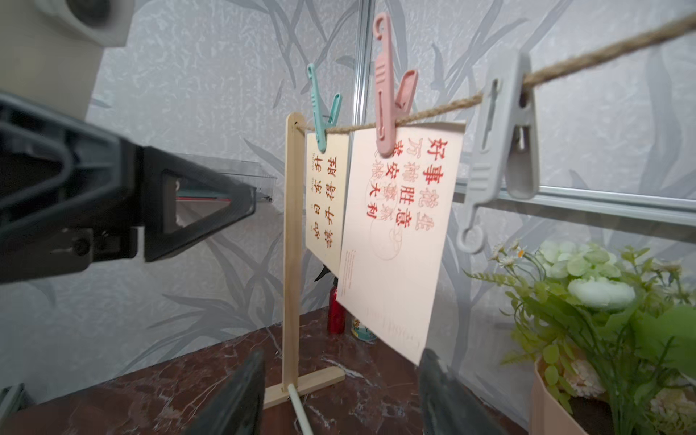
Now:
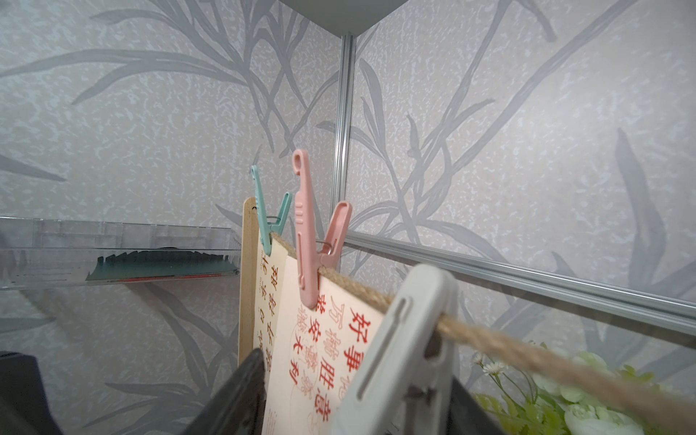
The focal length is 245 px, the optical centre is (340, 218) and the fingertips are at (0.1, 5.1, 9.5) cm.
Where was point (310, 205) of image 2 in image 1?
[391, 65]
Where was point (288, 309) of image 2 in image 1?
[359, 173]
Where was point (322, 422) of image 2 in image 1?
[404, 228]
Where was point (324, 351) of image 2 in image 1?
[403, 181]
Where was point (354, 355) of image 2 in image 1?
[433, 170]
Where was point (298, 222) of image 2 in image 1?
[377, 80]
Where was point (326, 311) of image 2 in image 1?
[404, 151]
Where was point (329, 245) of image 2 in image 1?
[399, 106]
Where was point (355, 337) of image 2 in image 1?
[433, 158]
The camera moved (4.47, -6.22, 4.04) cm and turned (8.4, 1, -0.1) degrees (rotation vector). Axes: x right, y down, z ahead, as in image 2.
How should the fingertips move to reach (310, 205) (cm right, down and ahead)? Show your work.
Same point in image 1: (391, 65)
Lens distortion: small, but non-square pixels can throw off triangulation
Estimated depth ≈ 12.8 cm
Right of the camera = (x - centre x) · depth / focal length = (310 - 340) · 12.8 / 245 = -1.6 cm
Down from the camera = (y - centre y) · depth / focal length = (205 - 218) · 12.8 / 245 = -0.7 cm
Offset = (right, down, depth) - fingertips = (-1.6, -0.7, 12.8) - (0.1, 5.1, 9.5) = (-1.7, -5.8, 3.3) cm
Between the fingers? no
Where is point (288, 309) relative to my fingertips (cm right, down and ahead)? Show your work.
Same point in image 1: (359, 173)
Lens distortion: small, but non-square pixels can throw off triangulation
Estimated depth ≈ 16.5 cm
Right of the camera ≈ -3.5 cm
Down from the camera ≈ 5.7 cm
Offset = (right, down, depth) - fingertips = (-3.5, 5.7, 16.5) - (0.1, 5.1, 9.5) = (-3.6, 0.6, 7.0) cm
Between the fingers? no
